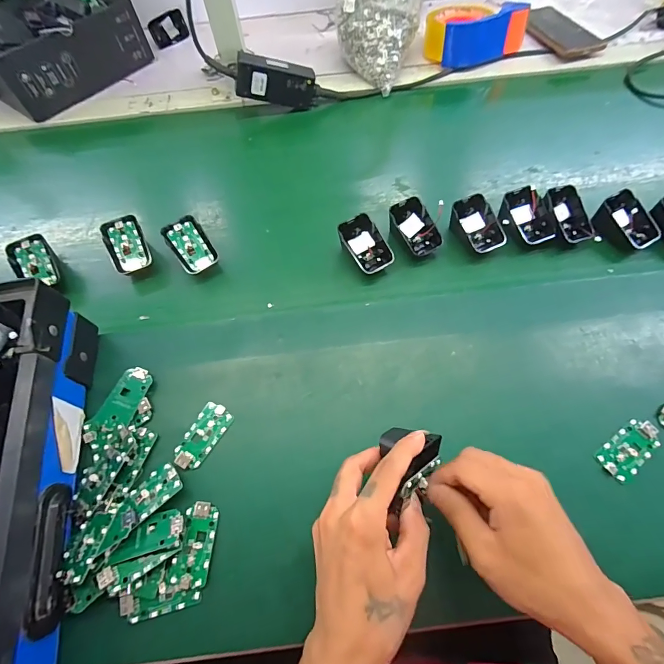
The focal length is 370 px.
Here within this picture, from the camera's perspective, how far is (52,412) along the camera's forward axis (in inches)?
12.71

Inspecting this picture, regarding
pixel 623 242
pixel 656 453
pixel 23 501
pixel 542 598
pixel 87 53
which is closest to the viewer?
pixel 542 598

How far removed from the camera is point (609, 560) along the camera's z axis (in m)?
0.308

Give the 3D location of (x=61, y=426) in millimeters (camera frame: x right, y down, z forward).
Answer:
(-239, 84, 331)

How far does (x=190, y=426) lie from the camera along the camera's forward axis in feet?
1.195

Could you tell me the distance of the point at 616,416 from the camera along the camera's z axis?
14.21 inches

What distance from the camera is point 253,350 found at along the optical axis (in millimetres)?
397

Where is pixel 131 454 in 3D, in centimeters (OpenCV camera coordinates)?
(-18.5, 11.3, 34.6)

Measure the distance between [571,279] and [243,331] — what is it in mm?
381

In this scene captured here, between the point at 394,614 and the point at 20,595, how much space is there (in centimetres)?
25.9

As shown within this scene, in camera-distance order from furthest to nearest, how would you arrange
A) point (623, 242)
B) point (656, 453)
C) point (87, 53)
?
point (87, 53), point (623, 242), point (656, 453)

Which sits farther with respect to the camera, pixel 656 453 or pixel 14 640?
pixel 656 453

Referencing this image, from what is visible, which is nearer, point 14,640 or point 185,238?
point 14,640

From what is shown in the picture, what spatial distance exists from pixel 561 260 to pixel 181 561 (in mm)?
512

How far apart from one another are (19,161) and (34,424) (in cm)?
66.2

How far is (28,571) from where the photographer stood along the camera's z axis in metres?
0.271

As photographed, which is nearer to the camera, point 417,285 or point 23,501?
point 23,501

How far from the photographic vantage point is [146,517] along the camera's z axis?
0.318 meters

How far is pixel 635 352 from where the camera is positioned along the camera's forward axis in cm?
38.9

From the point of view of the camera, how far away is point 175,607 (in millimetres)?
305

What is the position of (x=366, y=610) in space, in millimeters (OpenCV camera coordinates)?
(21, 168, 225)

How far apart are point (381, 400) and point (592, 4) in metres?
0.885

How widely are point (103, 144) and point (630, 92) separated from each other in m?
0.923
